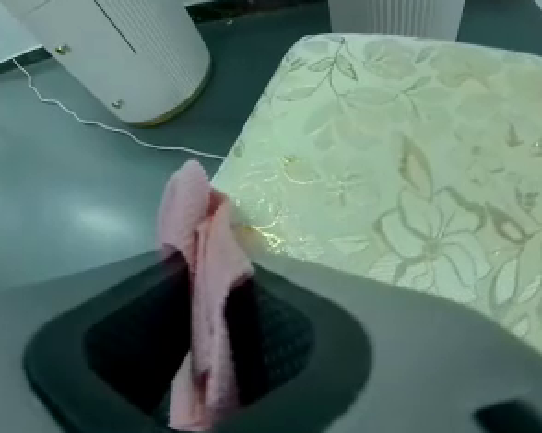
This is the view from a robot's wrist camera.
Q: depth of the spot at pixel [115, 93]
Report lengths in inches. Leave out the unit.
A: 24
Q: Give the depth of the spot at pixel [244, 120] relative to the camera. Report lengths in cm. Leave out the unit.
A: 72
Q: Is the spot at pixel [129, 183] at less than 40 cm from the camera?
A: no
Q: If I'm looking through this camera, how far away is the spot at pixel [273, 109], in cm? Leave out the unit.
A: 18
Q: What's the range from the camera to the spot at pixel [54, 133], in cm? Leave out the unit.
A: 88
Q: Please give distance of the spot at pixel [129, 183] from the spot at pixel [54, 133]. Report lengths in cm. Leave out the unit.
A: 54
